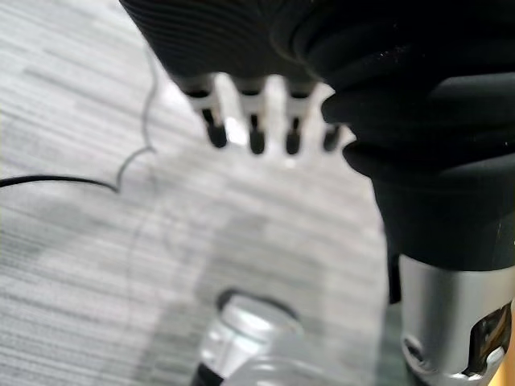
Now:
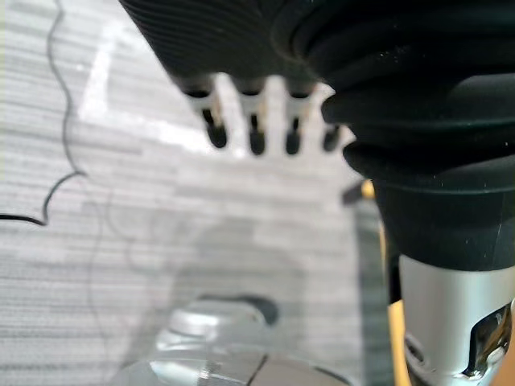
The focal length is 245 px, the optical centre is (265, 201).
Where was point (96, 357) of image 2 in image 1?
[126, 319]
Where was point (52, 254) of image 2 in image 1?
[111, 216]
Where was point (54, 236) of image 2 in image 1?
[116, 200]
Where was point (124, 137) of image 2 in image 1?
[193, 125]
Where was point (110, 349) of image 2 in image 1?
[140, 315]
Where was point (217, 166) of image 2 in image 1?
[270, 169]
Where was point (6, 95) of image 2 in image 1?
[104, 68]
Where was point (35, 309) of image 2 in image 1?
[85, 261]
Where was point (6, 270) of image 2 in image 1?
[70, 220]
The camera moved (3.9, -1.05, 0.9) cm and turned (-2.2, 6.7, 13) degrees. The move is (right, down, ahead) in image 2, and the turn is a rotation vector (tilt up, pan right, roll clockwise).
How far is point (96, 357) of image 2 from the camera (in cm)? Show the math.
Match in image 1: (126, 319)
Lens distortion: small
With the camera's turn undone = (126, 319) rotated by (2.2, -6.7, -13) degrees = (121, 348)
Shift in x = 121 − 96 = 25 px
Pixels from centre = 121 − 265 = -144 px
Depth = (focal length × move right − pixels from centre × move ahead) / shift = (245 × 3.9 − (-144) × 0.9) / 25 = (955.5 − (-129.6)) / 25 = 1085.1 / 25 = 43.4 cm
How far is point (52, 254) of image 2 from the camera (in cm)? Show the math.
Match in image 1: (111, 216)
Lens distortion: small
With the camera's turn undone = (111, 216) rotated by (2.2, -6.7, -13) degrees = (76, 248)
Shift in x = 76 − 52 = 24 px
Pixels from centre = 76 − 265 = -189 px
Depth = (focal length × move right − pixels from centre × move ahead) / shift = (245 × 3.9 − (-189) × 0.9) / 24 = (955.5 − (-170.1)) / 24 = 1125.6 / 24 = 46.9 cm
